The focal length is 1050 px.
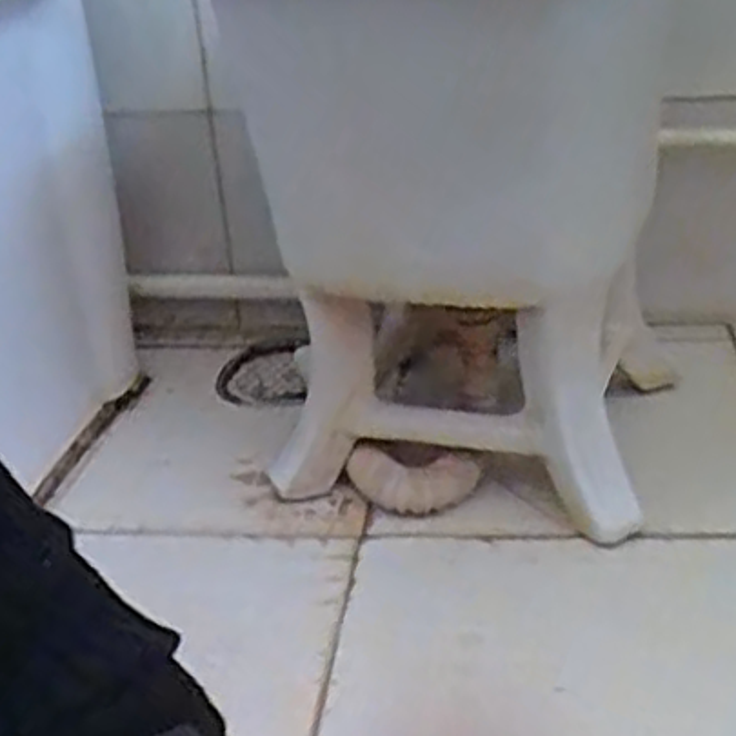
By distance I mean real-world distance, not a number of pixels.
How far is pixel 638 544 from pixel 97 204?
552 millimetres

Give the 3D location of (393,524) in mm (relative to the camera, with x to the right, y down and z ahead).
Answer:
(20, 119, 801)

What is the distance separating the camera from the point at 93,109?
3.040ft

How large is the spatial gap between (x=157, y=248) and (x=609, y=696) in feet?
2.288

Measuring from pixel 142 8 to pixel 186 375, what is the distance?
1.182ft

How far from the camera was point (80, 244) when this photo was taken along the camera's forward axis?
0.944m

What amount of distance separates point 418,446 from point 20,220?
1.261 feet

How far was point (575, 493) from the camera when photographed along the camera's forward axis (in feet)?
2.456

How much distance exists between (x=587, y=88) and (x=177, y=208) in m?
0.454

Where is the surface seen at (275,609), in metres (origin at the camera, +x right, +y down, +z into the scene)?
(-0.063, 0.166, 0.731)

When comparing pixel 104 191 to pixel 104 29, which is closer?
pixel 104 191

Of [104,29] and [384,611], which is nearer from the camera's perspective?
[384,611]

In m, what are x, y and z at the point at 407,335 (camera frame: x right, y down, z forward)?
(0.041, -0.033, 1.066)

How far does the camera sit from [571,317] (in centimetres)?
70.1

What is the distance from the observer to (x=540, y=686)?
0.639 meters

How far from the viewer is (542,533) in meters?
0.774

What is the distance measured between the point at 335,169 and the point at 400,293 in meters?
0.096

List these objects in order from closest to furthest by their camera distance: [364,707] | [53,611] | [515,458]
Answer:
[53,611], [364,707], [515,458]

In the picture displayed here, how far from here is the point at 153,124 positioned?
1.077 metres

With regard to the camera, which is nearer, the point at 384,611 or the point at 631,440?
the point at 384,611

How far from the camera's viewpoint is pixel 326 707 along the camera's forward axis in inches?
25.34

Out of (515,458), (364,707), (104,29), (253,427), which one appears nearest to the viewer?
(364,707)

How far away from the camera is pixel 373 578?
748 millimetres
